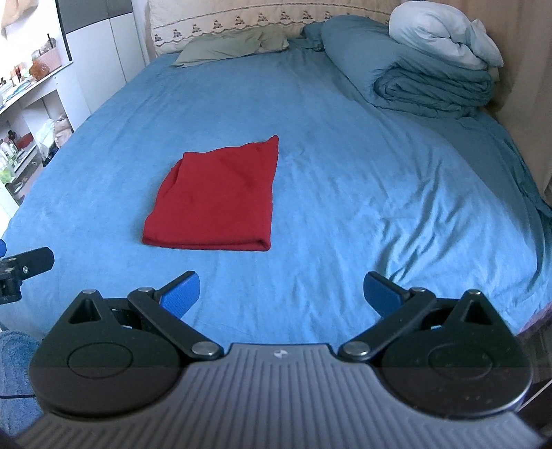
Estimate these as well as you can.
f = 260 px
Query: Which has the larger depth value, the blue bed sheet near column 345, row 165 or the point at column 160, row 257? Answer in a sentence.
Result: Between the blue bed sheet near column 345, row 165 and the point at column 160, row 257, the one lying at greater depth is the blue bed sheet near column 345, row 165.
Query: What's the camera depth reading for the point at column 139, row 191, in inches? Answer in a sentence.
Result: The point at column 139, row 191 appears at a camera distance of 19.7 inches.
Query: I want to know how far the red garment near column 217, row 204 is from the camera. In inches, please. Answer in a sentence.
Result: The estimated depth of the red garment near column 217, row 204 from the camera is 17.0 inches.
Query: Let me check the distance from the blue bed sheet near column 345, row 165 to the red garment near column 217, row 204. In inches, please. Answer in a sentence.
Result: The segment joining the blue bed sheet near column 345, row 165 and the red garment near column 217, row 204 has a length of 10.5 inches.
Query: Between the point at column 238, row 210 and the point at column 256, row 413, which is nearer the lens? Answer in a sentence.
Result: Weighing the point at column 256, row 413 against the point at column 238, row 210 for camera distance, the nearer is the point at column 256, row 413.
